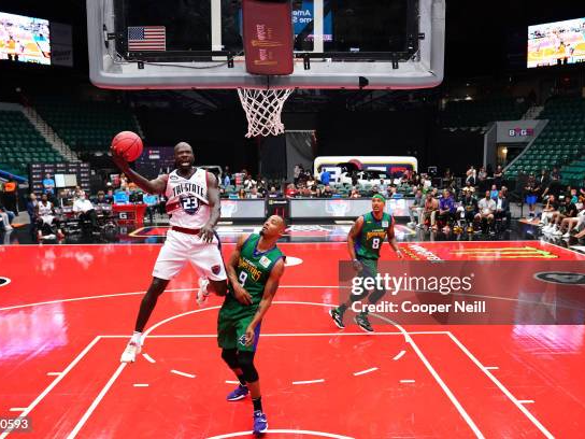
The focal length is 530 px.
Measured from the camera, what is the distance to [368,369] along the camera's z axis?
5.98 m

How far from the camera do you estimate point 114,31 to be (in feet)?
26.1

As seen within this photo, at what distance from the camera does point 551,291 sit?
31.1ft

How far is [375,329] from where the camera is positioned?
737 centimetres

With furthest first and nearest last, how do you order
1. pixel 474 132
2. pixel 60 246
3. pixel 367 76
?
pixel 474 132, pixel 60 246, pixel 367 76

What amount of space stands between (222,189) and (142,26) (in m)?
13.5

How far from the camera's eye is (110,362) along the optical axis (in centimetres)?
616

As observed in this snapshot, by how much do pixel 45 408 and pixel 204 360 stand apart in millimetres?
1797

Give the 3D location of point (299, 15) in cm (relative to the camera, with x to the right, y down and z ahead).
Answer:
(11, -331, 865)

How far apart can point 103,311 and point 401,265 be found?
19.7ft

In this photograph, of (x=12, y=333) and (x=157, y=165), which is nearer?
(x=12, y=333)

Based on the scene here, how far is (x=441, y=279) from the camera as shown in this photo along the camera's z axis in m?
10.5

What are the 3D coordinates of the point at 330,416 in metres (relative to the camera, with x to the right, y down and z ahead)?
(0.35, 1.80, 4.87)

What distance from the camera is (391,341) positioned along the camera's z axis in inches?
271

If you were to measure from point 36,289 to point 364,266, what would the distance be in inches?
243

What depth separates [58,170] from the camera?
74.4ft

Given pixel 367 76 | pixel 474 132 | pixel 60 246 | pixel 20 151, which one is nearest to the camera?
pixel 367 76

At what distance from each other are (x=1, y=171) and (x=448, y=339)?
70.5ft

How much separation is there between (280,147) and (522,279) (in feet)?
77.5

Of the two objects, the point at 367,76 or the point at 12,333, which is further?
the point at 367,76

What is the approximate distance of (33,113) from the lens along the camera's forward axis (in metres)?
29.1

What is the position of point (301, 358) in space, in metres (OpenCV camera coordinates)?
(0.11, 1.65, 6.32)

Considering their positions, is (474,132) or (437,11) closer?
(437,11)
